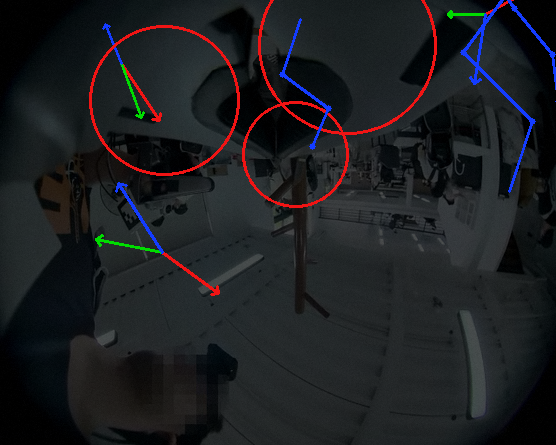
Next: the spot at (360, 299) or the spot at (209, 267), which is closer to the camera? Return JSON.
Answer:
{"result": "spot at (360, 299)"}
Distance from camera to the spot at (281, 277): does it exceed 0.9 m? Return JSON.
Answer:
{"result": true}
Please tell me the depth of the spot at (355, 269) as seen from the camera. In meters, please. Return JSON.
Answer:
{"result_m": 2.20}
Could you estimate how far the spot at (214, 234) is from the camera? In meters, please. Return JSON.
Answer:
{"result_m": 3.45}
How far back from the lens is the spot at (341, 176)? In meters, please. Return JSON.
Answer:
{"result_m": 5.79}
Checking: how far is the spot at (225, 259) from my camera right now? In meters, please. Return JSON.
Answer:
{"result_m": 3.00}
